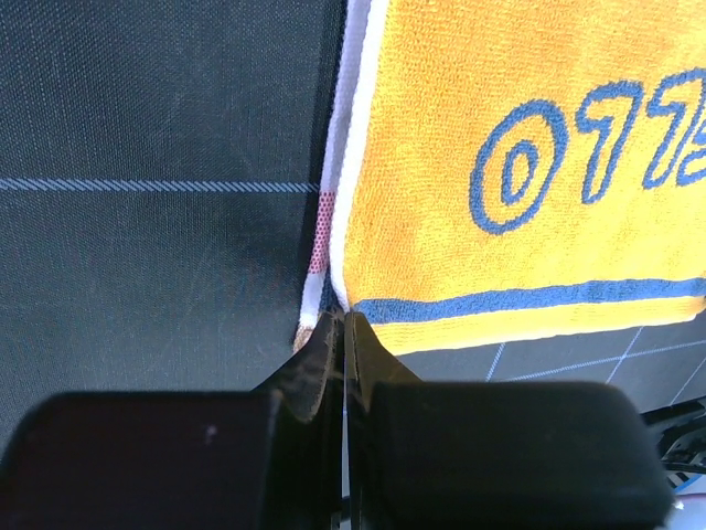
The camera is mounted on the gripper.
Checking: how far is pixel (310, 32) from my camera right now? About 11.1cm from the camera.
Guess how far pixel (183, 358) is from the lens. 15.0cm or so.
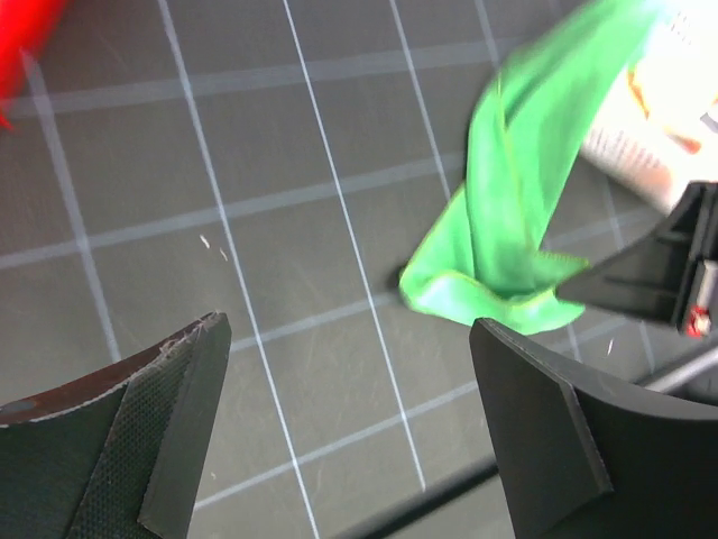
Checking: how far is pixel (359, 71) from my camera right now? About 41.6cm from the camera.
Guess how far pixel (291, 27) is from the lens. 39.7cm or so.
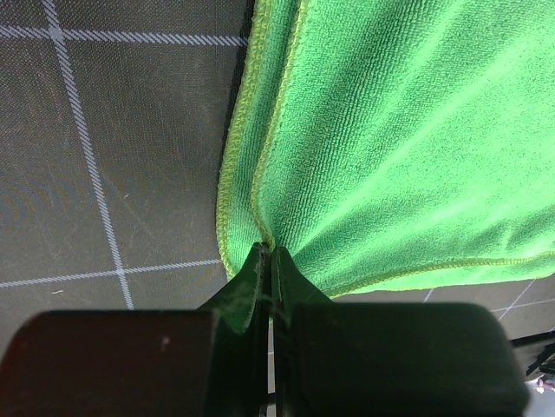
Checking: how far is pixel (395, 60) from my camera right now? About 12.9cm from the camera.
Guess how far pixel (20, 302) is from the lens. 16.8cm or so.
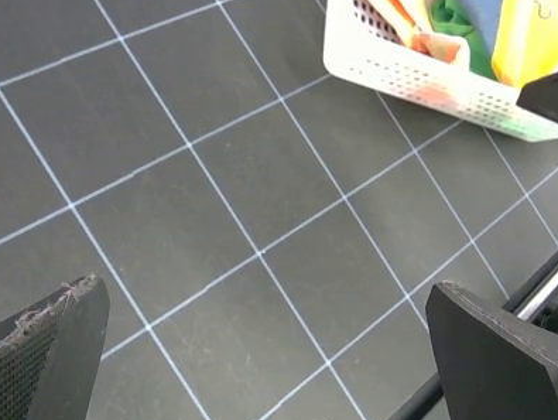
Checking: how far is pixel (325, 275) from my camera right now? About 48.4cm from the camera.
Guess how far pixel (523, 396) is from the lens. 9.4cm or so.
